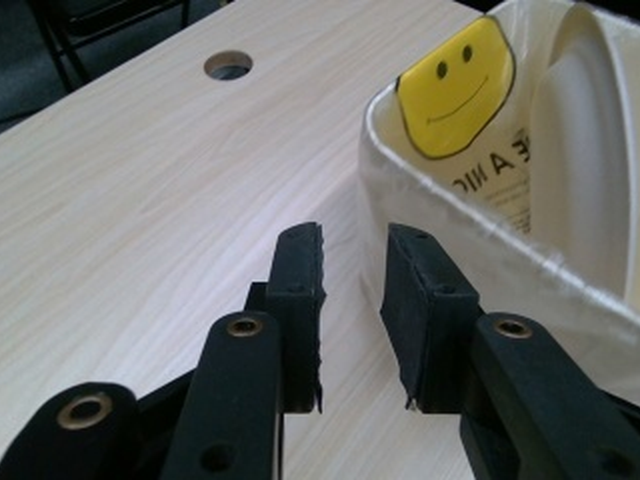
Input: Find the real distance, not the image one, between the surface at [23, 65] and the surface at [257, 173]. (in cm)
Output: around 157.2 cm
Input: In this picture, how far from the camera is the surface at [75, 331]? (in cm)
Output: around 28.7 cm
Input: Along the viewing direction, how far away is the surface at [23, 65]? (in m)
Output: around 1.471 m
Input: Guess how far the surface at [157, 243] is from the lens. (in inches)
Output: around 12.7 in
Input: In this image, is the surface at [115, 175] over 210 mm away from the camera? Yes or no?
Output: yes
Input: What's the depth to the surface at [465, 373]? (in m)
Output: around 0.079 m
